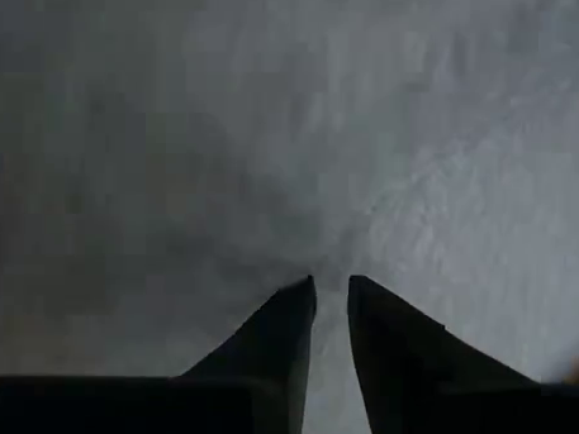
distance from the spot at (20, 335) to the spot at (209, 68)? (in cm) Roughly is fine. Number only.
6

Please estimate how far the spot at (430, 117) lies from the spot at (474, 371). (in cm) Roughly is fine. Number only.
7

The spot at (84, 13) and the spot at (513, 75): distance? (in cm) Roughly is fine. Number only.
11

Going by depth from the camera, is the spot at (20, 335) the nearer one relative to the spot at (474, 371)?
nope

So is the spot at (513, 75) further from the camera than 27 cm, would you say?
nope

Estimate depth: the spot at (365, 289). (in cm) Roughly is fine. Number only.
9

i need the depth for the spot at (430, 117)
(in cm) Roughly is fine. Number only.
11

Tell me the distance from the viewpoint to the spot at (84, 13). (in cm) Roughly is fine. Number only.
6

